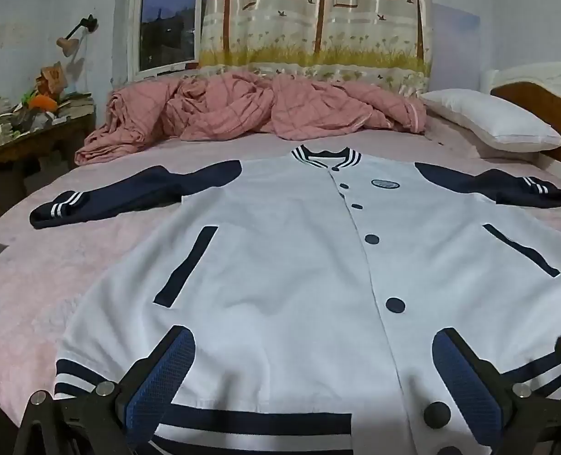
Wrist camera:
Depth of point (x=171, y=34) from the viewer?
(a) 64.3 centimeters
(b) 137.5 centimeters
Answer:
b
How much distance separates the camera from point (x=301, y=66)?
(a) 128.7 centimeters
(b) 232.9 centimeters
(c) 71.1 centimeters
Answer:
a
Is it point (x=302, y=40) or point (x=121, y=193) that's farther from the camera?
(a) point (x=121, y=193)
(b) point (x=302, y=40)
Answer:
b
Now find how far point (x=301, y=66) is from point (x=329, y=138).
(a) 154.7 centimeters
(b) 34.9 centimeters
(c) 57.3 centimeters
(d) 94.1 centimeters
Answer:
c
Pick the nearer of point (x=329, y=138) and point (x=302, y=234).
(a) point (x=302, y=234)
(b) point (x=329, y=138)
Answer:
a
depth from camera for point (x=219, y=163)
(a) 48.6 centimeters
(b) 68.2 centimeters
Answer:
b
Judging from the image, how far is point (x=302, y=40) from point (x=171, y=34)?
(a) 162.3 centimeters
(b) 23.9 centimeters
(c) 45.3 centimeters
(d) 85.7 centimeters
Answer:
d
